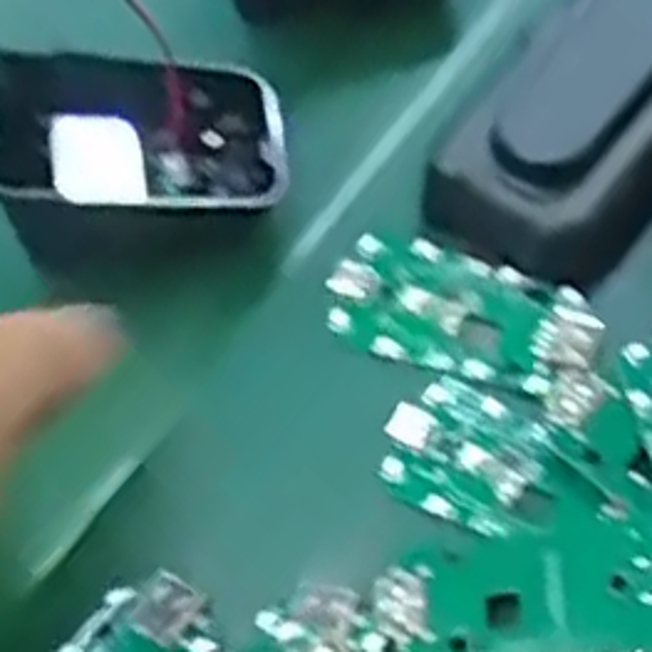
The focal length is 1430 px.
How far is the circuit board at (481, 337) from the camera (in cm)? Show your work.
Opposite edges: (326, 282), (597, 373)
Actual size ≈ 6.8 cm
Size in pixels = √((597 - 326)² + (373 - 282)²) = 286 px
Depth = focal length · actual size / size in pixels = 1430 · 6.8 / 286 = 34.0 cm
